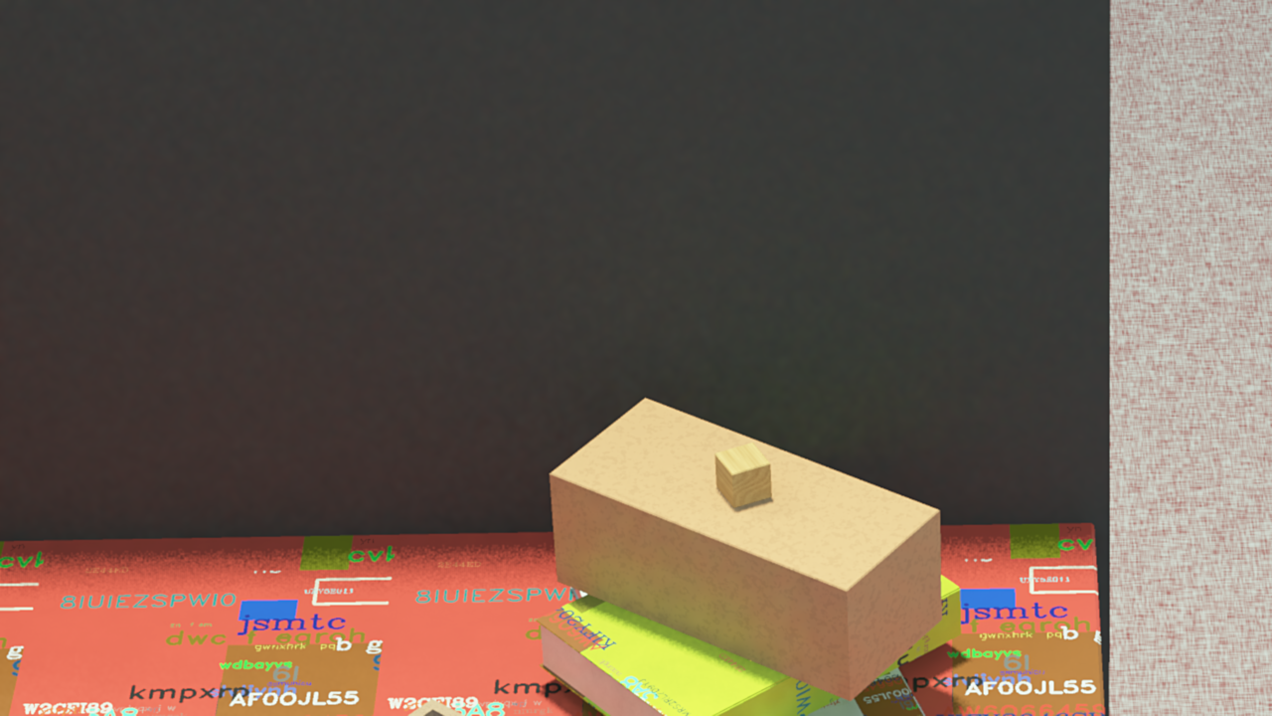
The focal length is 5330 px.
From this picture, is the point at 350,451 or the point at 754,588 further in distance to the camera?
the point at 350,451

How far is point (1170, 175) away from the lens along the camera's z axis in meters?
5.33

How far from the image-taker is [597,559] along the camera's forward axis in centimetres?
326.5

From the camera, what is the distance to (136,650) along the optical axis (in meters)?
3.35

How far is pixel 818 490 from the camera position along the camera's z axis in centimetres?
322.5

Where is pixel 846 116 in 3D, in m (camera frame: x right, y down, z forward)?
(0.128, -0.147, 3.248)

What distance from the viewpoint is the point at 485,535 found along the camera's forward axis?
343.1 cm

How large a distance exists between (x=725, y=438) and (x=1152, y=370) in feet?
5.96

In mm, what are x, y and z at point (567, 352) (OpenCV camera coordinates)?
(-43, -3, 3352)

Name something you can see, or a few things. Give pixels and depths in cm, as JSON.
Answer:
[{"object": "box", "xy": [752, 567], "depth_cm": 318.0}]

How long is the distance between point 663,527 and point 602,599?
0.09m

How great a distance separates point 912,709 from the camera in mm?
3234

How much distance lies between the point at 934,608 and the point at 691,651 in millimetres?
150

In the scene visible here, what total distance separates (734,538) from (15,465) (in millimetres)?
513

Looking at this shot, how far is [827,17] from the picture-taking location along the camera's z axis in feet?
10.53

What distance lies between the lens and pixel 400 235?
3308 millimetres
